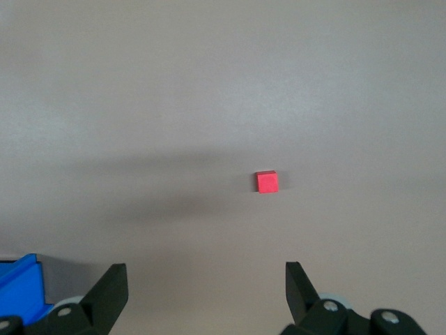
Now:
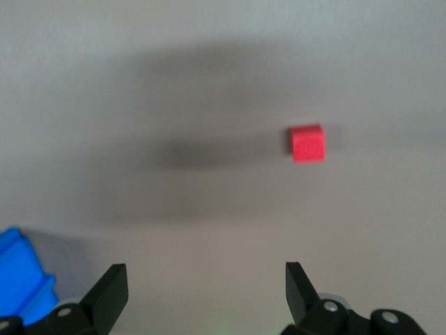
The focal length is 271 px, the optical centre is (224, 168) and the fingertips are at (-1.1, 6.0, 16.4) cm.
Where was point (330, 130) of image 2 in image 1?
[280, 173]
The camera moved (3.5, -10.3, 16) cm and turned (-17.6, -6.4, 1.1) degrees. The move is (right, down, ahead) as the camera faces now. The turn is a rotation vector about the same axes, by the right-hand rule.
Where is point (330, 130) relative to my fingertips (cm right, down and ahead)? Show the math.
In image 1: (280, 173)
Lens distortion: small
Without the rotation = (280, 173) rotated by (17.6, 6.4, -1.1) degrees = (315, 85)
Parallax in y = 85 - 130 = -45 px
Pixels from centre = 85 - 168 = -83 px
Depth = (focal length × move down - pixels from centre × move ahead) / parallax = (271 × (-10.3) - (-83) × 16) / (-45) = (-2791.3 - (-1328)) / (-45) = -1463.3 / (-45) = 32.5 cm
Right of the camera = (x - centre x) × depth / focal length = (330 - 224) × 32.5 / 271 = 12.7 cm
Down from the camera = (y - centre y) × depth / focal length = (130 - 168) × 32.5 / 271 = -4.6 cm
From the fingertips = (right, down, depth) - fingertips = (12.7, -4.6, 32.5) - (-1.1, 6.0, 16.4) = (13.8, -10.6, 16.1) cm
Between the fingers? no
